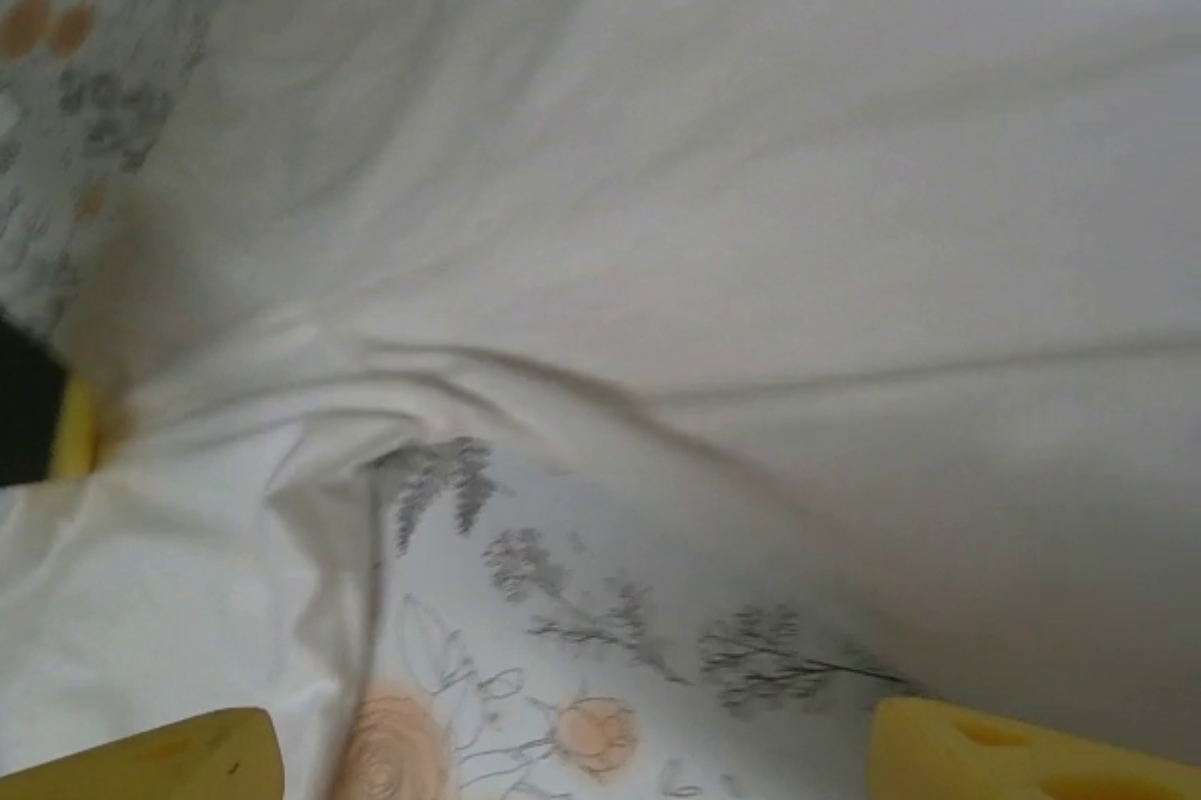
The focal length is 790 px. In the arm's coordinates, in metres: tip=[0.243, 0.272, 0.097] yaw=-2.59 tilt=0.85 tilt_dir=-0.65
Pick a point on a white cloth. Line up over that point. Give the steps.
White cloth: pixel (815, 253)
Spot straight below the gripper: (721, 729)
Gap right in the image ≈ 0.032 m
Gap up in the image ≈ 0.106 m
Image right, in the arm's axes = (cos(yaw), sin(yaw)) = (cos(-2.59), sin(-2.59)) = (-0.852, -0.524)
Image up, in the arm's axes = (-sin(yaw), cos(yaw)) = (0.524, -0.852)
Move = gap right * image right + gap up * image up = 0.032 * (-0.852, -0.524) + 0.106 * (0.524, -0.852) = (0.028, -0.107) m
Target = tip + move = (0.243, 0.272) + (0.028, -0.107) = (0.271, 0.165) m
Distance to move = sqrt(0.028^2 + (-0.107)^2) = 0.111 m
Lined up before moving (within 0.02 m)? 0.111 >= 0.02, so no
